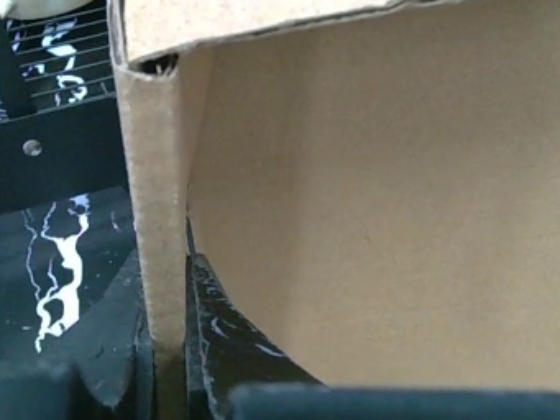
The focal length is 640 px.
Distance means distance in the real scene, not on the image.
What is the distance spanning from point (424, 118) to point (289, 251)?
0.049m

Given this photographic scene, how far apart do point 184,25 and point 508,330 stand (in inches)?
6.39

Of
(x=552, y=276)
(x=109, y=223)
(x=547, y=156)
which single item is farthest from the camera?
(x=109, y=223)

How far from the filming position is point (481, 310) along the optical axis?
0.641ft

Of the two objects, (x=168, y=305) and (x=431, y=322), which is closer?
(x=168, y=305)

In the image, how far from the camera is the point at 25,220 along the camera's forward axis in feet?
1.021

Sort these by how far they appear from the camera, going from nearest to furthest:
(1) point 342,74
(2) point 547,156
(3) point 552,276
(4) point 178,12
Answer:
(4) point 178,12 → (1) point 342,74 → (2) point 547,156 → (3) point 552,276

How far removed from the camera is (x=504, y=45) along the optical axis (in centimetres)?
14.9

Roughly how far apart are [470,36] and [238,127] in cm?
5.6

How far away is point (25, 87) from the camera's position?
9.78 inches

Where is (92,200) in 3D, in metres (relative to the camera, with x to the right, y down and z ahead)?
(-0.095, -0.005, 0.317)

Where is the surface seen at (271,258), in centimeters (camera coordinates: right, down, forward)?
(-0.3, 1.3, 17.5)

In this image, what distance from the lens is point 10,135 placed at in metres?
0.255

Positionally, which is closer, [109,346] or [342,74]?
[109,346]

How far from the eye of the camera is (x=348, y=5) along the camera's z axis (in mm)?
75

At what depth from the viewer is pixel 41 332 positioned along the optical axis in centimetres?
27.0

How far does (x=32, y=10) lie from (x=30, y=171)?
18.0 cm

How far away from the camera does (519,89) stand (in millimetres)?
157

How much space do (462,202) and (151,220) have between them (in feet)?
0.373

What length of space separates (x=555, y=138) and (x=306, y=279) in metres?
0.071

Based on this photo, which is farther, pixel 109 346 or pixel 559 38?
pixel 559 38

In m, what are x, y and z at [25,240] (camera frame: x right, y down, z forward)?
(-0.126, 0.015, 0.303)

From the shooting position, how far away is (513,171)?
0.170 meters
